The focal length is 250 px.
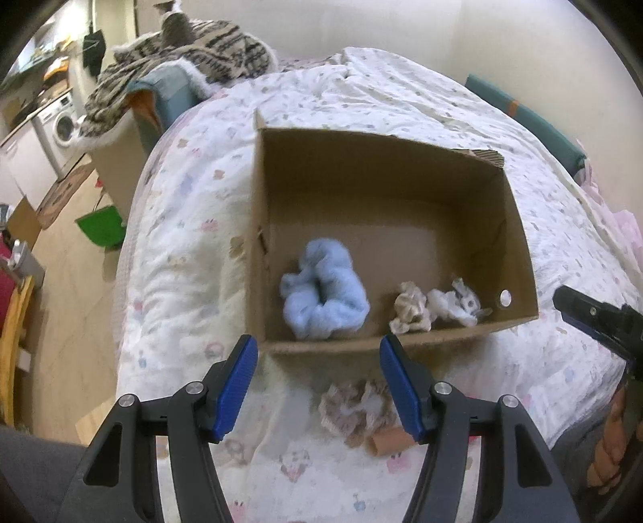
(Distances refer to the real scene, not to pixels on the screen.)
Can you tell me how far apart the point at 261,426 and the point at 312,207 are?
24.1cm

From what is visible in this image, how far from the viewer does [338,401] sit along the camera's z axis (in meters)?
0.20

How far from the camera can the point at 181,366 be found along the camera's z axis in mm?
206

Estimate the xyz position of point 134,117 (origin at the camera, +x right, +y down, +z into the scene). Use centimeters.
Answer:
(-37.2, -31.6, 32.1)

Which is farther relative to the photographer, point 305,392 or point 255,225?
point 305,392

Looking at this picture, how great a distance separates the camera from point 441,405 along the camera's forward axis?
0.212ft

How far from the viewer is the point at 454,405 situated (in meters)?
0.06

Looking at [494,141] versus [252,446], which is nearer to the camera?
[252,446]

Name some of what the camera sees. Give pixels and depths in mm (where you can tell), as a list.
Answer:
- small brown roll (392, 441): 182 mm
- open cardboard box (519, 225): 208 mm
- patterned knit blanket (193, 48)
- floor (76, 290)
- fluffy light-blue scrunchie (324, 296): 226 mm
- beige patterned scrunchie (354, 408): 197 mm

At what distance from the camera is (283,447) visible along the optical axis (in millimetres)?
178

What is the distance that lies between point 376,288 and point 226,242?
0.19 meters

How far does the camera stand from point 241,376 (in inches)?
3.66

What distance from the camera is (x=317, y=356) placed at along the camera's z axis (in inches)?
8.90

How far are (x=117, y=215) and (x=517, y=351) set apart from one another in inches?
48.24

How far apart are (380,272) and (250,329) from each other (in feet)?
0.56

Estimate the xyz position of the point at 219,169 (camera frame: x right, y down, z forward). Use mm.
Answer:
(-168, -177, 370)

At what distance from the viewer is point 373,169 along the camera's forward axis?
0.25 meters

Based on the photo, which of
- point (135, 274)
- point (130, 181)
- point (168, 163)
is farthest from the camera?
point (130, 181)
